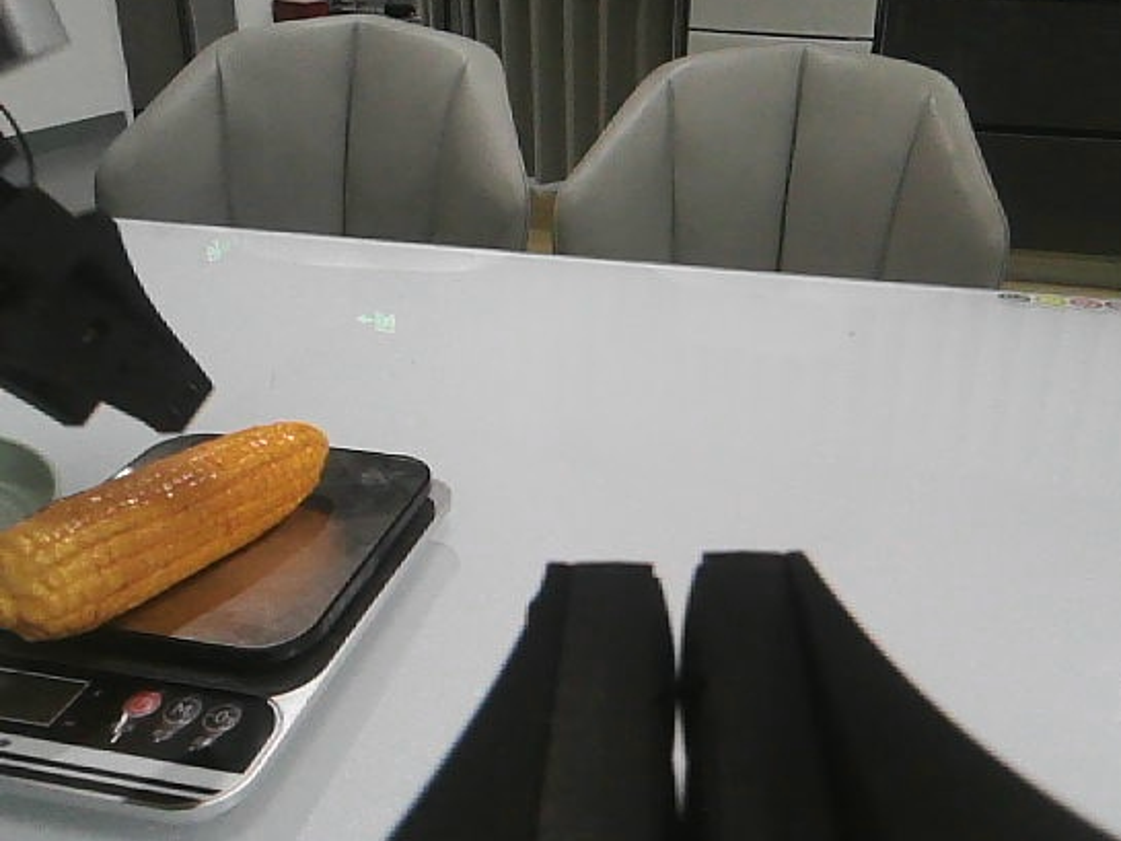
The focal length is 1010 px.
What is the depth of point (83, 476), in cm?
52.6
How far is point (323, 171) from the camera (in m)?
1.222
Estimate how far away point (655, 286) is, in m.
0.835
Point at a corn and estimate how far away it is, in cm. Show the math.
Pixel: (116, 543)
Edge pixels: (131, 473), (186, 577)
Size in the image = √((186 - 131)² + (577 - 473)²) = 118 px
Actual size ≈ 4.3 cm
Depth = focal length × actual size / size in the image = 1010 × 4.3 / 118 = 36.8 cm
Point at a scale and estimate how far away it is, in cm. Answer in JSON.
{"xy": [157, 710], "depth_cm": 33.9}
